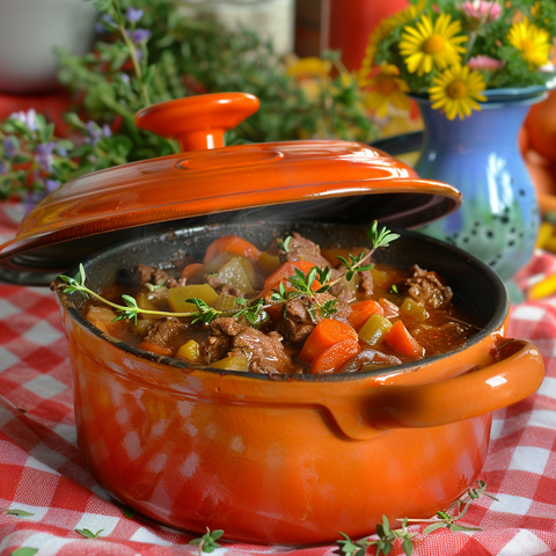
[INFO] lens-to-chunk of beef seen at <250, 346> distance (millimetres): 433
[INFO] the blue ceramic vase observed depth (millimetres): 629
[INFO] range to the carrot slice seen at <326, 338> (millimetres): 438
[INFO] less depth (point <500, 263> vs the thyme sprig seen at <258, 304>): thyme sprig seen at <258, 304>
